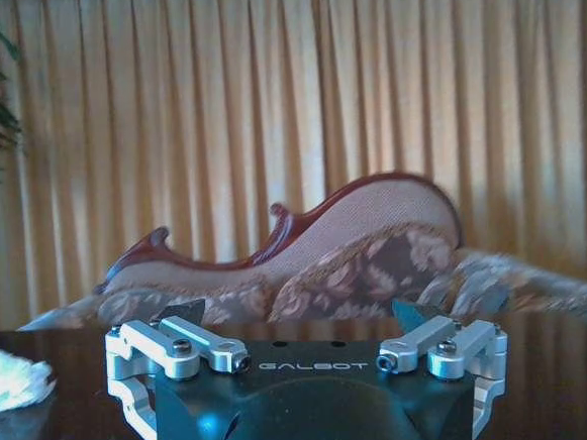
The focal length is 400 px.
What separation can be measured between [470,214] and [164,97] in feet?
6.372

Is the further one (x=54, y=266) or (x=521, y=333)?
(x=54, y=266)

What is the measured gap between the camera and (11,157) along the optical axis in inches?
93.36

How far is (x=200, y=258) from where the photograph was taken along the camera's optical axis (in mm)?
2364

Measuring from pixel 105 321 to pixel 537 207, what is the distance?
235.3cm

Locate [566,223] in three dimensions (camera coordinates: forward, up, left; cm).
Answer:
(230.9, -2.0, -157.0)

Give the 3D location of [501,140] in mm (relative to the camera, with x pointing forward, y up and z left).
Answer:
(2315, 462, -1207)

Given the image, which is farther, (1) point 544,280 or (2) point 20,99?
(2) point 20,99

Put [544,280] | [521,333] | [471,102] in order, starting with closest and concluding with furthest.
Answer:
[521,333] → [544,280] → [471,102]

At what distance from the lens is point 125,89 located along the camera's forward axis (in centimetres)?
233.8

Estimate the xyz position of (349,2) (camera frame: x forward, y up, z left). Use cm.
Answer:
(228.8, 127.2, -32.4)

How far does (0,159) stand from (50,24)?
34.91 inches

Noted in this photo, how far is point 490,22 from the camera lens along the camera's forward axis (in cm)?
227.6

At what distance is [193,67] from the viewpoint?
231.7cm

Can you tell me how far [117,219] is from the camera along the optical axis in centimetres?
239.0

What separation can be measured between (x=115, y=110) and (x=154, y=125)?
0.258 m

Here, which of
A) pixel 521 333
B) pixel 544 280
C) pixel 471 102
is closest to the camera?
pixel 521 333

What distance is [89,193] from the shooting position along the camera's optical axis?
2384 mm

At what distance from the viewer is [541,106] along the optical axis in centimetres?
229.6

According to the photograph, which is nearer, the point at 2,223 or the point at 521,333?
the point at 521,333

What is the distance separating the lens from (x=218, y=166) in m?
2.343

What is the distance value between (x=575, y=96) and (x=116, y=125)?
2.666 meters

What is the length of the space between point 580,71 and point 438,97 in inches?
30.42
